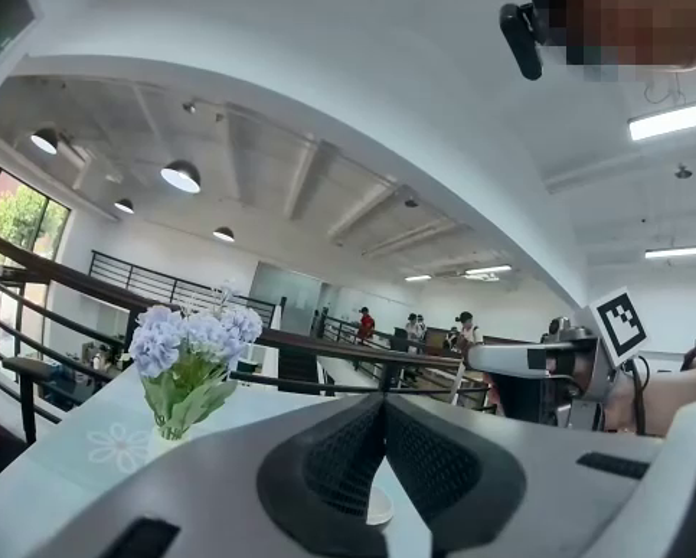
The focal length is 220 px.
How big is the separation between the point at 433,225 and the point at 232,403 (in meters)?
4.361

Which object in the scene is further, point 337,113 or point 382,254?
point 382,254

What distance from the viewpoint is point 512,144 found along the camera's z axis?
189.5 centimetres

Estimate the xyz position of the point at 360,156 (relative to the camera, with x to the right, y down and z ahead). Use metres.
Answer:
(0.068, -0.820, 1.356)

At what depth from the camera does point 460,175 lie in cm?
148.6

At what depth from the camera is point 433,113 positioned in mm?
1461

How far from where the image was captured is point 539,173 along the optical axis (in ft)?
7.157

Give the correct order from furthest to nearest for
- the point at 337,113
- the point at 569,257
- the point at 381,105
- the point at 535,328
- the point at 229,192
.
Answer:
the point at 229,192 → the point at 535,328 → the point at 569,257 → the point at 381,105 → the point at 337,113

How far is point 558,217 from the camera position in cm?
233.6

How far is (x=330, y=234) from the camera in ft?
18.683

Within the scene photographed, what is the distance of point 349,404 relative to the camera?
9.3 cm

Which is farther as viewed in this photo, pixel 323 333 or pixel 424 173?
pixel 323 333

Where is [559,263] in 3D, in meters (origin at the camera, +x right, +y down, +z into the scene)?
(2.949, -0.258, 2.209)

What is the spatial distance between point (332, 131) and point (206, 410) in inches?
57.05

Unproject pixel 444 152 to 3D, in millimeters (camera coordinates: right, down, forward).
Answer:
(717, -1000, 1450)

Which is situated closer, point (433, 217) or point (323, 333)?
point (433, 217)

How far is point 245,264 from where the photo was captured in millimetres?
5882

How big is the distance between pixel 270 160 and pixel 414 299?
452.8 centimetres

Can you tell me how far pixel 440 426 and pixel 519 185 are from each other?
288.3 cm

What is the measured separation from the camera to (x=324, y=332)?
18.501ft

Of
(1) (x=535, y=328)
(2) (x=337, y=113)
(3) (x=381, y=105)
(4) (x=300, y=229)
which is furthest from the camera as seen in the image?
(4) (x=300, y=229)

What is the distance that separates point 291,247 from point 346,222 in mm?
1706

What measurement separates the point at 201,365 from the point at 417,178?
1.580 meters
